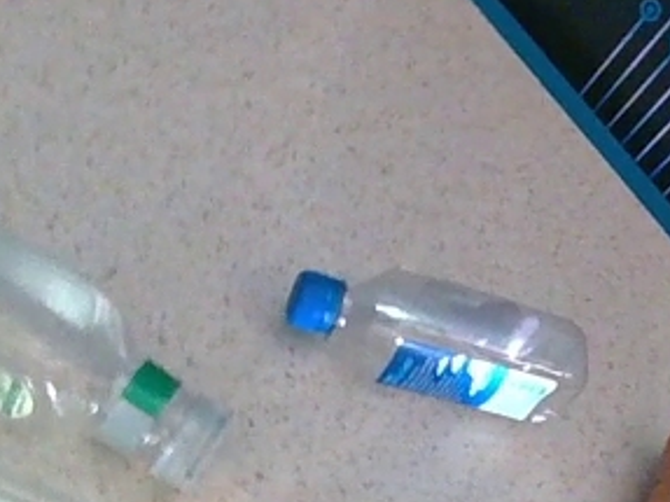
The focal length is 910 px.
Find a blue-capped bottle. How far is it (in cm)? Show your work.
Position in the image: (433, 337)
Edge pixels: (291, 299), (584, 379)
Apparent span = sqrt((584 - 291)^2 + (379 - 299)^2) = 304 px
Real span: about 16.2 cm
Distance = focal length * real span / apparent span = 910 * 16.2 / 304 = 48.5 cm
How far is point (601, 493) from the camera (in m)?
0.53
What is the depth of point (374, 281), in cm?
48.0
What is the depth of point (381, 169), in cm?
58.9
